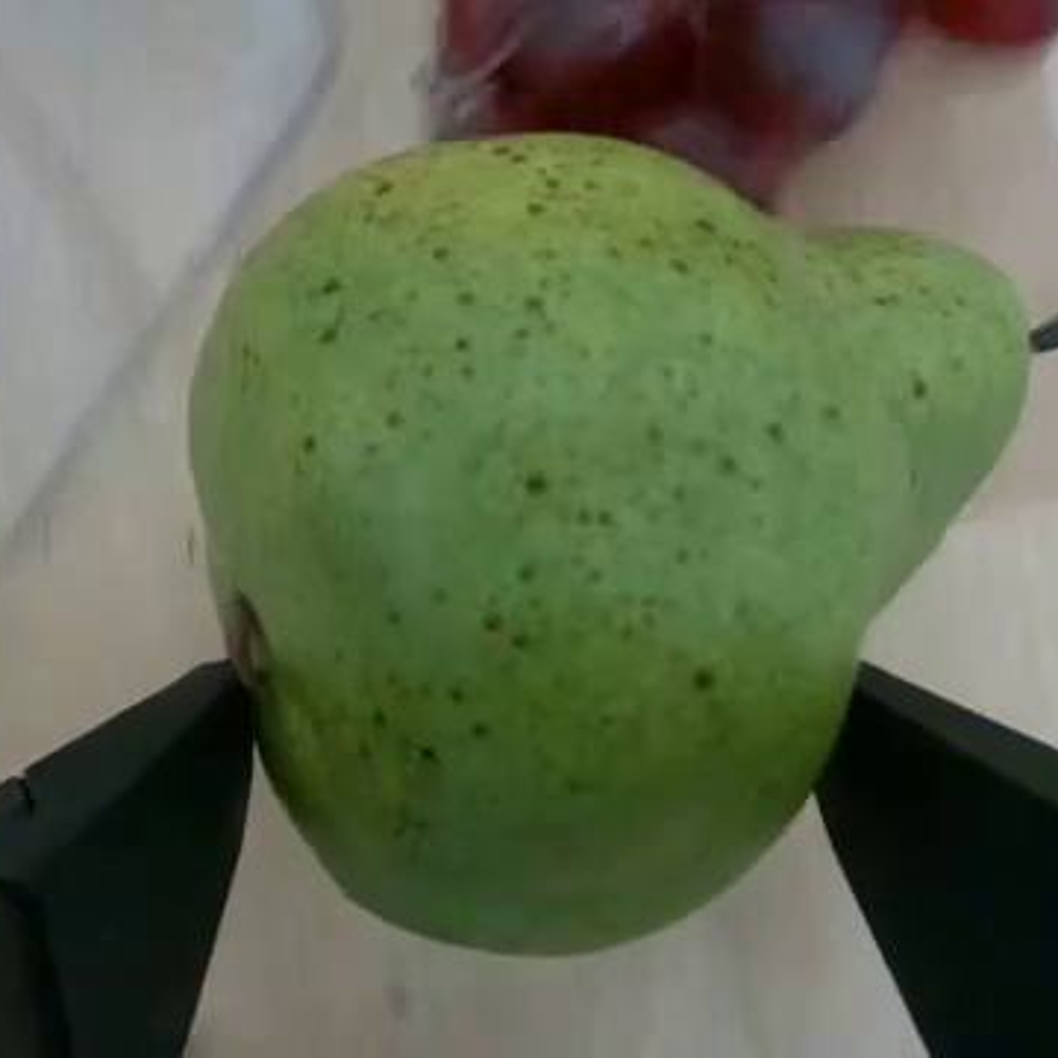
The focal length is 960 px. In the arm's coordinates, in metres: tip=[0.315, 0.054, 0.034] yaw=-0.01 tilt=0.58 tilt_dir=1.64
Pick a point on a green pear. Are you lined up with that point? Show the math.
Green pear: pixel (592, 530)
Spot straight below the gripper: (526, 697)
Offset right in the picture ≈ 0.004 m
Offset up in the picture ≈ 0.010 m
Picture right, in the arm's axes = (cos(yaw), sin(yaw)) = (cos(-0.01), sin(-0.01)) = (1.000, -0.010)
Picture up, in the arm's axes = (-sin(yaw), cos(yaw)) = (0.010, 1.000)
Move = offset right × picture right + offset up × picture up = 0.004 × (1.000, -0.010) + 0.010 × (0.010, 1.000) = (0.004, 0.010) m
Target = tip + move = (0.315, 0.054) + (0.004, 0.010) = (0.319, 0.064) m
Distance to move = √(0.004² + 0.010²) = 0.011 m
Lined up (within 0.02 m)? 0.011 < 0.02, so yes
